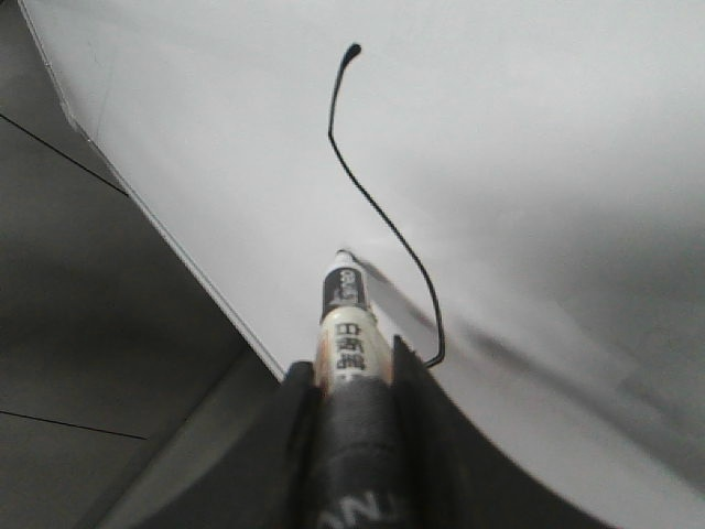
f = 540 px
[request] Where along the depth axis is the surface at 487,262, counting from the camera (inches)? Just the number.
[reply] 5.5
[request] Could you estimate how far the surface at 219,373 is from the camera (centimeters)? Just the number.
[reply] 125.6
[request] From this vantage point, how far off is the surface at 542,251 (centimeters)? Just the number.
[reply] 12.3
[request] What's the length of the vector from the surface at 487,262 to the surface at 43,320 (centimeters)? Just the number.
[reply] 92.2
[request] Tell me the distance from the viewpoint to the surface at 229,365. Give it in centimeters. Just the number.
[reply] 126.0
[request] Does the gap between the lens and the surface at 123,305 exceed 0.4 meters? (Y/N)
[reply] Y
